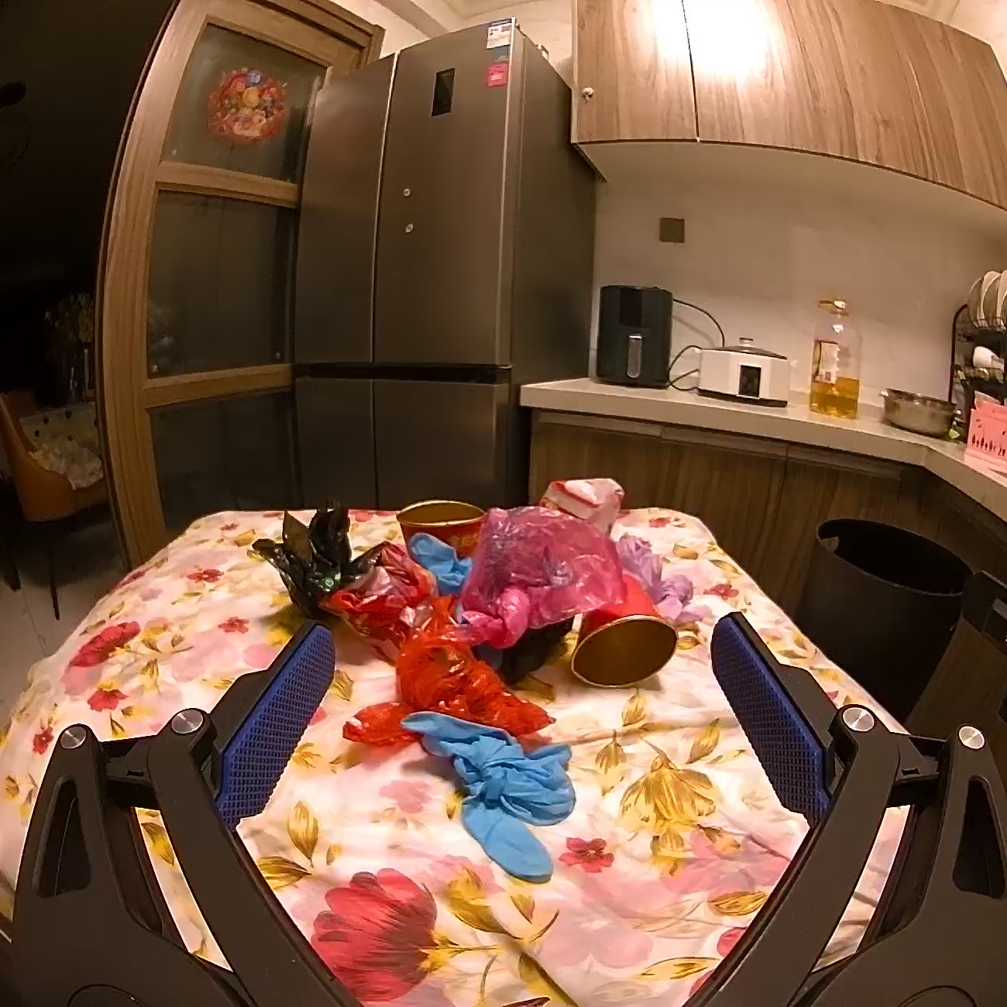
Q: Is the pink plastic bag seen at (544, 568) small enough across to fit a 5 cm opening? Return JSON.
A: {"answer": false}
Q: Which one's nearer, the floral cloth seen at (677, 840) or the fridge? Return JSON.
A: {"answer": "floral cloth"}
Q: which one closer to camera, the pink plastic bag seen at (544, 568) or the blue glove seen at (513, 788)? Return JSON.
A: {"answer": "blue glove"}
